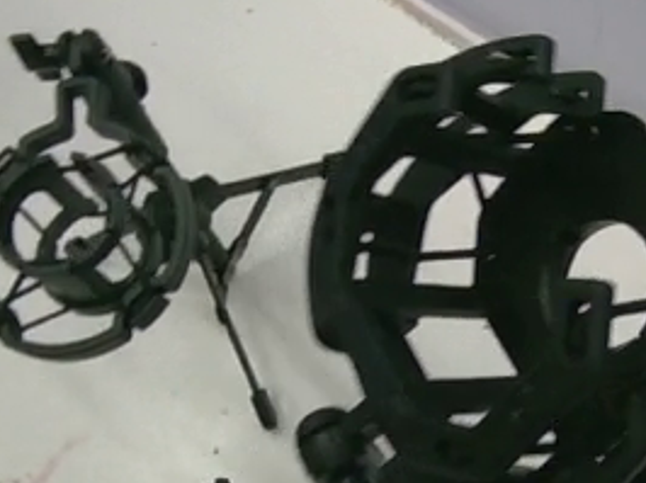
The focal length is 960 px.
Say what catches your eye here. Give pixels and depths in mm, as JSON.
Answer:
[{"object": "empty black shock mount", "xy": [530, 292], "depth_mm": 236}]

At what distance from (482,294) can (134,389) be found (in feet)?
1.197

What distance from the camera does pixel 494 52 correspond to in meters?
0.207

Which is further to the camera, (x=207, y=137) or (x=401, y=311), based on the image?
(x=207, y=137)

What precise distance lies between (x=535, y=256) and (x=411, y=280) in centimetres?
3.2

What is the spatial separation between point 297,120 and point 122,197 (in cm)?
27.3

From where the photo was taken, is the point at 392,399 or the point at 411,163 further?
the point at 411,163

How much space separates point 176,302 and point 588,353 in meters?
0.447

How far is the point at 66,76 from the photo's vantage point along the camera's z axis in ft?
1.458

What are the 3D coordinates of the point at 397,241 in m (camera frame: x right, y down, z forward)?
(0.018, 0.000, 0.234)

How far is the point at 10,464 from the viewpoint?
56.2cm

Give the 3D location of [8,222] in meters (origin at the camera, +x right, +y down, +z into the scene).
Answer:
(-0.119, -0.006, 0.397)

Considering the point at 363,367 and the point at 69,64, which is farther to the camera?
the point at 69,64

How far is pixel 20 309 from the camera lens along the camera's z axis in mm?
411

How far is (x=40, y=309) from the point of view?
1.353 feet

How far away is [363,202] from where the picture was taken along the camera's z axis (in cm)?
22.8

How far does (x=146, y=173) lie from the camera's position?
0.400 meters

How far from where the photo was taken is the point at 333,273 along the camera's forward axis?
223 mm
